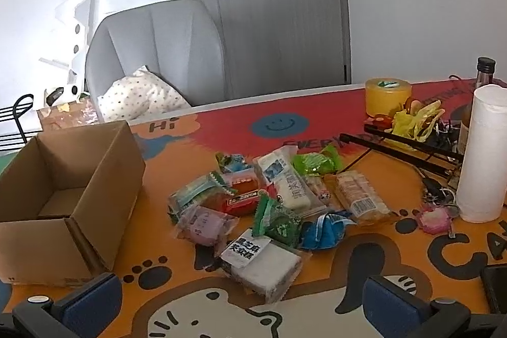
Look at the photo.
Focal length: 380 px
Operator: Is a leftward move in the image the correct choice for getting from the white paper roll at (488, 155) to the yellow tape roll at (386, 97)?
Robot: Yes
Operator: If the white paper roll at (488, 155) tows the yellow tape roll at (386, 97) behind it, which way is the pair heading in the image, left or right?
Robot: Right
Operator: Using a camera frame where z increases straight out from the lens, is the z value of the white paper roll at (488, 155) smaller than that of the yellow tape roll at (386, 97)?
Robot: Yes
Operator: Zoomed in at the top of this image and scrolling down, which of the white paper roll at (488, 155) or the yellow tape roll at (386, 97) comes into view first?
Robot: The yellow tape roll
